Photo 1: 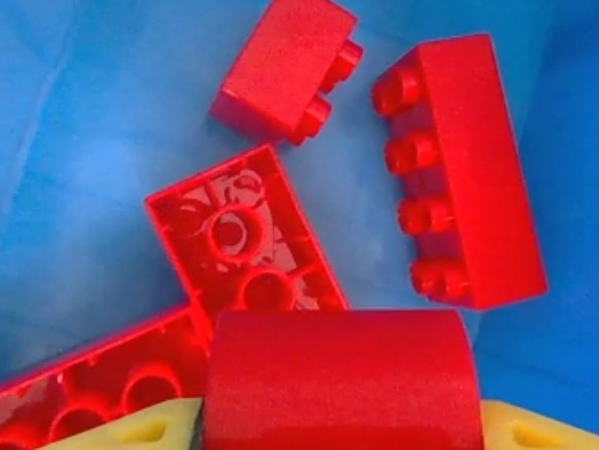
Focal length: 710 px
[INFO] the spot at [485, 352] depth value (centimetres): 18.4
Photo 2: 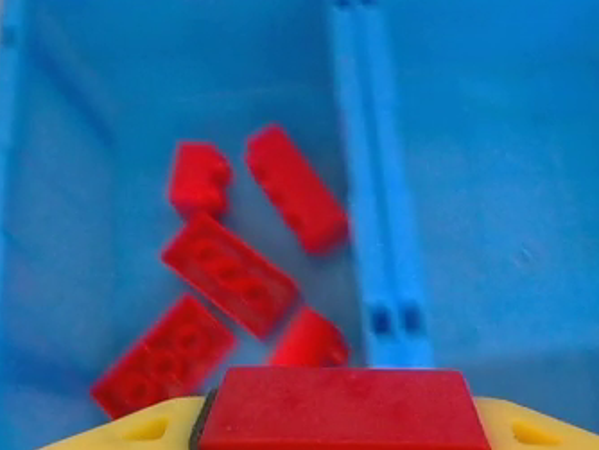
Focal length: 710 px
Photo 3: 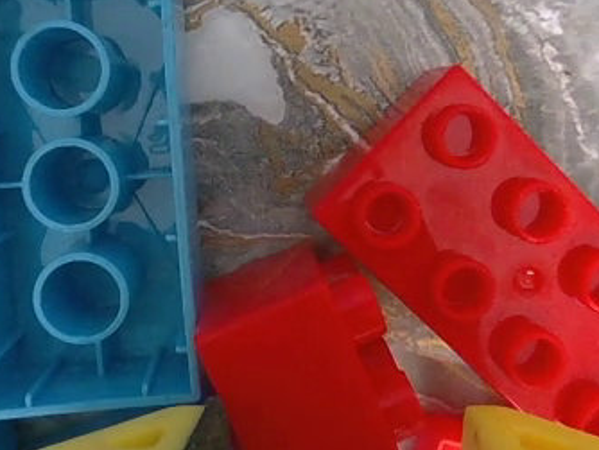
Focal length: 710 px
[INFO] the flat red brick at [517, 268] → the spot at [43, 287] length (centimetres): 7.0
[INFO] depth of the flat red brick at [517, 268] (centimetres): 10.8
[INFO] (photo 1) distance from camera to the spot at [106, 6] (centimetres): 17.7
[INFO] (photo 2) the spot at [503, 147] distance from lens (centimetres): 37.4
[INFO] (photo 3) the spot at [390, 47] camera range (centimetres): 12.0
